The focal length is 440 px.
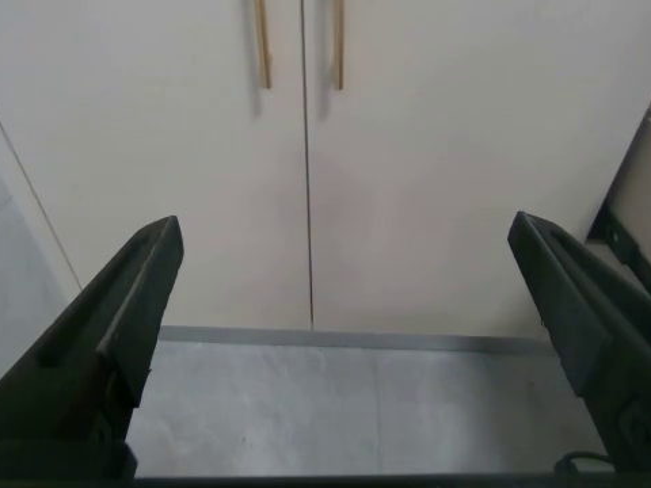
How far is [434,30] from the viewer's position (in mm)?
481

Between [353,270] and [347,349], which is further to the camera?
[347,349]

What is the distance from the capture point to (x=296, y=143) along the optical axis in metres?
0.57

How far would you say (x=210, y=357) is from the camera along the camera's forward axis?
87.1 cm

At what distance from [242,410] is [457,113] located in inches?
24.00

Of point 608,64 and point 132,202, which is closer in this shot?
point 608,64

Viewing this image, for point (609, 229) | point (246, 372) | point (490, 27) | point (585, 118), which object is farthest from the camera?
point (246, 372)

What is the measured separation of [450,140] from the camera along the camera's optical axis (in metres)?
0.56

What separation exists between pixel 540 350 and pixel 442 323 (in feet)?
0.81

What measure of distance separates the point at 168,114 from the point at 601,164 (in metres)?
0.56

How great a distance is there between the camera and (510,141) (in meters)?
0.56

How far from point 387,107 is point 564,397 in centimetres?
64.0

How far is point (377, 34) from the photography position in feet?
1.59

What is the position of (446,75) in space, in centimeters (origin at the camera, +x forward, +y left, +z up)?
(51.1, -14.0, 19.4)

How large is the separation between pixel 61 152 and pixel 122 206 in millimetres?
105

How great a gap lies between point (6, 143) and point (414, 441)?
2.523ft

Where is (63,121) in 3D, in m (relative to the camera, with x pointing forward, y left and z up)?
(0.558, 0.335, 0.157)

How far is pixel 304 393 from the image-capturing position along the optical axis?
816 mm

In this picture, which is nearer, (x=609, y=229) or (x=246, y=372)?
(x=609, y=229)

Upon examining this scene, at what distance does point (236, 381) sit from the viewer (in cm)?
83.3

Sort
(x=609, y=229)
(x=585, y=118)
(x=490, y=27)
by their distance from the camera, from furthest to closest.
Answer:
(x=609, y=229) > (x=585, y=118) > (x=490, y=27)

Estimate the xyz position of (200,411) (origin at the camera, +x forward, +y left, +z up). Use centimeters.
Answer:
(79.2, 22.5, -30.3)

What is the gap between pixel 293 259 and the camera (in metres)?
0.70
